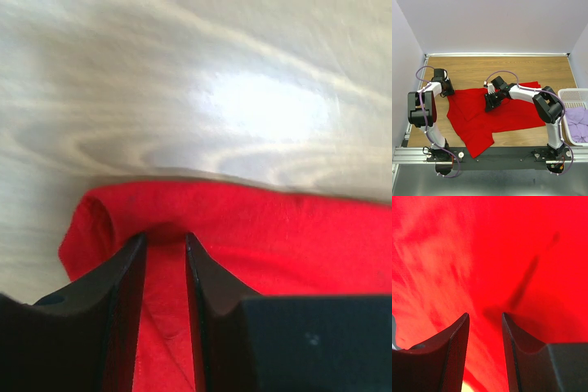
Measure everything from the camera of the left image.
### What's the length of the vector from point (x=296, y=268) to the red cloth at (x=305, y=238) in meters? Digits only.
0.020

### What's the length of the vector from point (x=123, y=78) to point (x=206, y=150) in meters? Digits only.
0.048

### What's the length of the vector from point (x=85, y=375) to point (x=344, y=191) in meters? Digits only.
0.165

